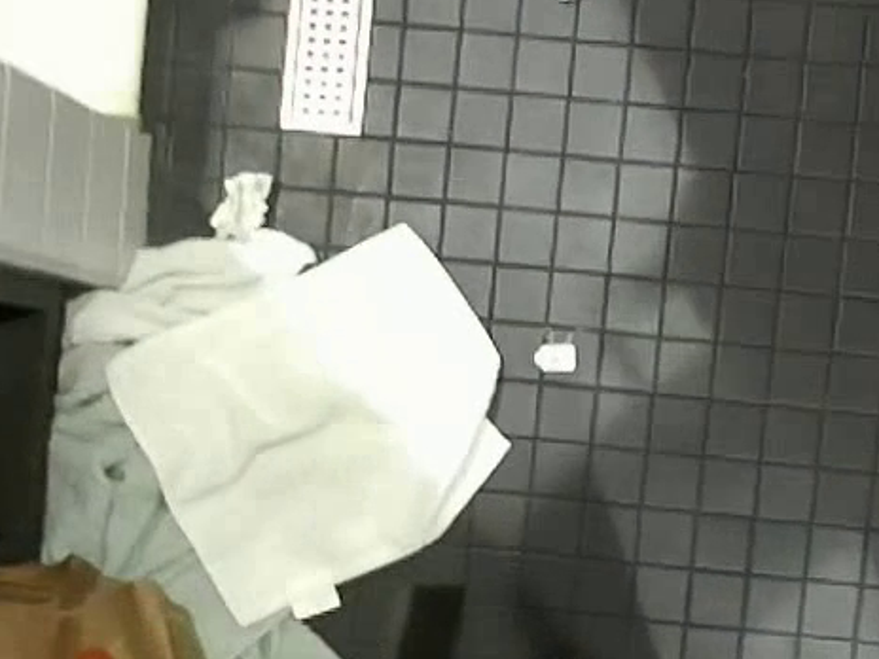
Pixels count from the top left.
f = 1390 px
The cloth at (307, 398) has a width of 0.32 meters.
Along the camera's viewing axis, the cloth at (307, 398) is 1.26 meters out.
